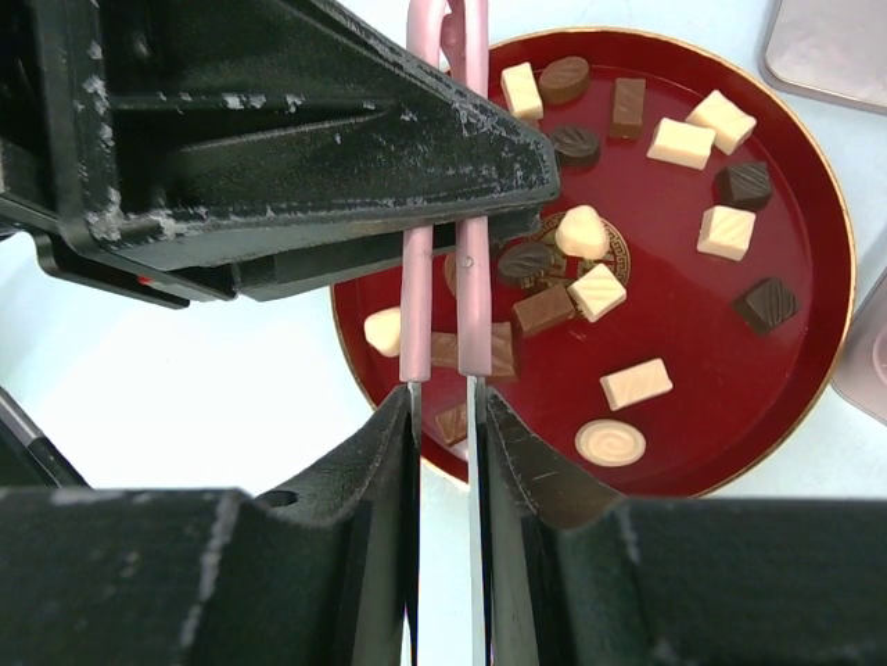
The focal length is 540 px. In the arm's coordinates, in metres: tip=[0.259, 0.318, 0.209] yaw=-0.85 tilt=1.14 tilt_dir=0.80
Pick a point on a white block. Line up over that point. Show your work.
White block: pixel (682, 144)
Going straight down, the gripper lands at: (445, 397)
Offset right in the picture: about 0.119 m
Offset up in the picture: about 0.174 m
Picture right, in the arm's axes = (cos(yaw), sin(yaw)) = (cos(-0.85), sin(-0.85)) = (0.660, -0.751)
Picture up, in the arm's axes = (-sin(yaw), cos(yaw)) = (0.751, 0.660)
Move = offset right * picture right + offset up * picture up = 0.119 * (0.660, -0.751) + 0.174 * (0.751, 0.660) = (0.209, 0.025) m
Target = tip + move = (0.259, 0.318) + (0.209, 0.025) = (0.468, 0.343) m
Distance to move = sqrt(0.209^2 + 0.025^2) = 0.210 m
Lined up before moving (within 0.02 m)? 0.210 >= 0.02, so no
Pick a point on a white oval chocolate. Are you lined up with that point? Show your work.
White oval chocolate: pixel (607, 443)
Going straight down, the gripper lands at: (445, 397)
Offset right in the picture: about 0.063 m
Offset up in the picture: about -0.004 m
Picture right, in the arm's axes = (cos(yaw), sin(yaw)) = (cos(-0.85), sin(-0.85)) = (0.660, -0.751)
Picture up, in the arm's axes = (-sin(yaw), cos(yaw)) = (0.751, 0.660)
Move = offset right * picture right + offset up * picture up = 0.063 * (0.660, -0.751) + (-0.004) * (0.751, 0.660) = (0.039, -0.050) m
Target = tip + move = (0.259, 0.318) + (0.039, -0.050) = (0.298, 0.268) m
Distance to move = sqrt(0.039^2 + (-0.050)^2) = 0.063 m
Lined up (within 0.02 m)? 0.063 >= 0.02, so no
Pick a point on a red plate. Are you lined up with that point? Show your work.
Red plate: pixel (746, 387)
Going straight down, the gripper lands at: (445, 397)
Offset right in the picture: about 0.144 m
Offset up in the picture: about 0.026 m
Picture right, in the arm's axes = (cos(yaw), sin(yaw)) = (cos(-0.85), sin(-0.85)) = (0.660, -0.751)
Picture up, in the arm's axes = (-sin(yaw), cos(yaw)) = (0.751, 0.660)
Move = offset right * picture right + offset up * picture up = 0.144 * (0.660, -0.751) + 0.026 * (0.751, 0.660) = (0.115, -0.091) m
Target = tip + move = (0.259, 0.318) + (0.115, -0.091) = (0.374, 0.227) m
Distance to move = sqrt(0.115^2 + (-0.091)^2) = 0.147 m
Lined up (within 0.02 m)? 0.147 >= 0.02, so no
